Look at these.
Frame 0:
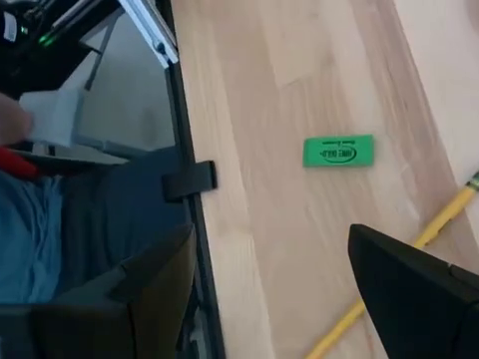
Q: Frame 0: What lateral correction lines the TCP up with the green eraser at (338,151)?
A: 0.056 m right
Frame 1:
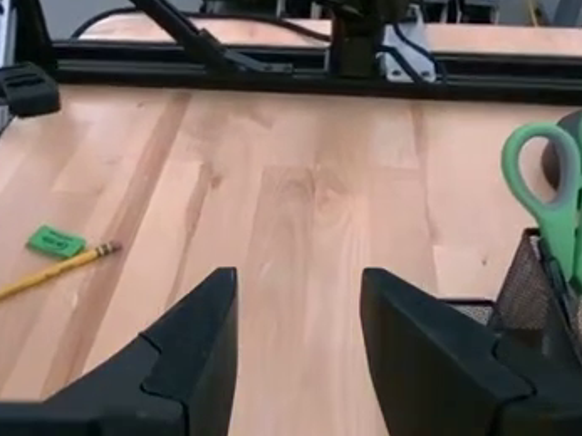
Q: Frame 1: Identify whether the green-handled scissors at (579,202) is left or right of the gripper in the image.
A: right
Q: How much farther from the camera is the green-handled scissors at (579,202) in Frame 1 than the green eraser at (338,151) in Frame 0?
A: 0.064 m
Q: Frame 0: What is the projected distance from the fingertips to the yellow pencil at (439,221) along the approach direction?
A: 0.068 m
